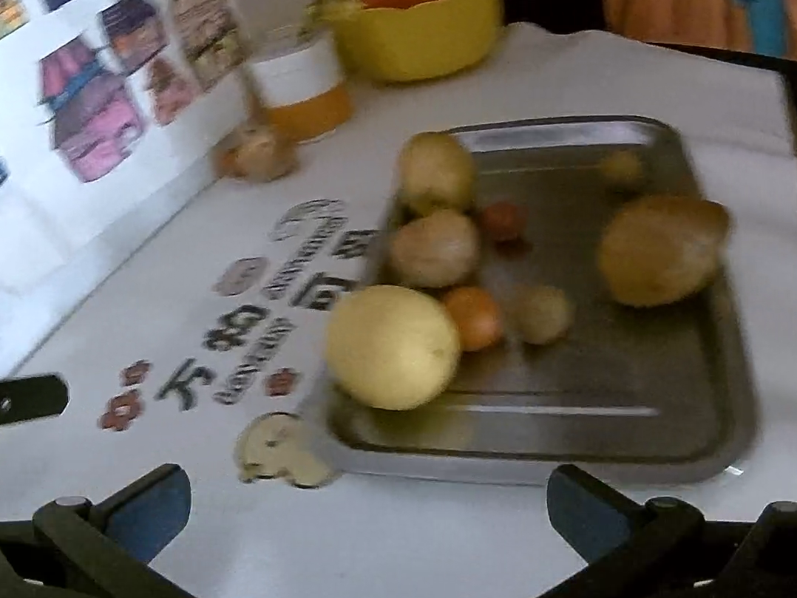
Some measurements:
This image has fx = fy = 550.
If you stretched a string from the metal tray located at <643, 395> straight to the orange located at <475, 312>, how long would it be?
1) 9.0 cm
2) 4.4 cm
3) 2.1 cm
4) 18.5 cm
1

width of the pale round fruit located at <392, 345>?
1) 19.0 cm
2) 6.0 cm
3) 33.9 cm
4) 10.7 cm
2

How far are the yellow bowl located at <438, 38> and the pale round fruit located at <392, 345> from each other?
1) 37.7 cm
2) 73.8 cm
1

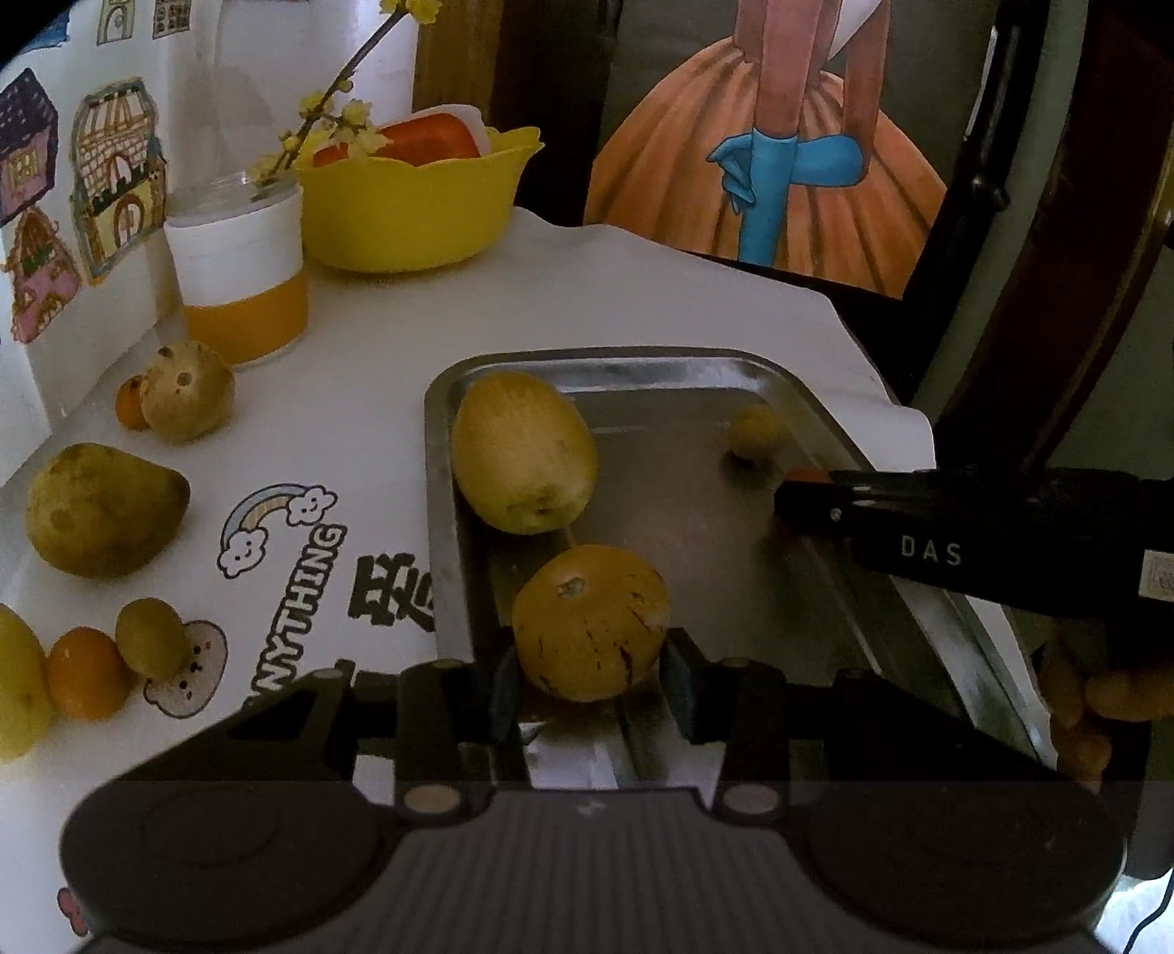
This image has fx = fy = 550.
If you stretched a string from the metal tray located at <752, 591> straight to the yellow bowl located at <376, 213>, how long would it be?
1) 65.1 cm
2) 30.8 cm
2

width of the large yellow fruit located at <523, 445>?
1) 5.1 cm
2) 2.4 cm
1

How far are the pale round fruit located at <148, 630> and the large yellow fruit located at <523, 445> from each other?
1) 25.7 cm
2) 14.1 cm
2

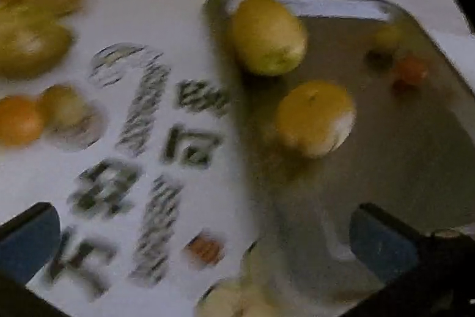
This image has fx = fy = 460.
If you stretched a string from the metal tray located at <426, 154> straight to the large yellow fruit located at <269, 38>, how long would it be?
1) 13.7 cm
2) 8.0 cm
1

